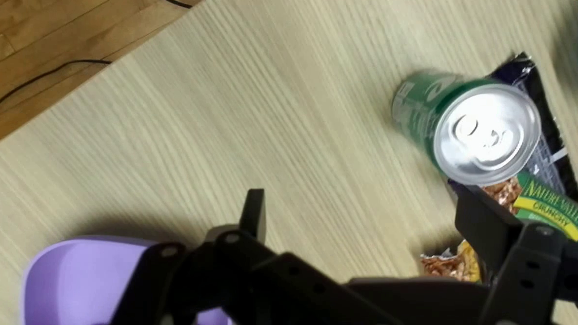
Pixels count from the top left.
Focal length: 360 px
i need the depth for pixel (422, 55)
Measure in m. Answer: 0.272
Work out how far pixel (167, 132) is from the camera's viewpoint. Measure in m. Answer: 0.295
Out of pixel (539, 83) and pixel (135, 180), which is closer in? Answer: pixel (539, 83)
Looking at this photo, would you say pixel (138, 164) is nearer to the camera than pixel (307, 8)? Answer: No.
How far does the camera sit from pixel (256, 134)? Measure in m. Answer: 0.294
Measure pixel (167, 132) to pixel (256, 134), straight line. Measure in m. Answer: 0.074
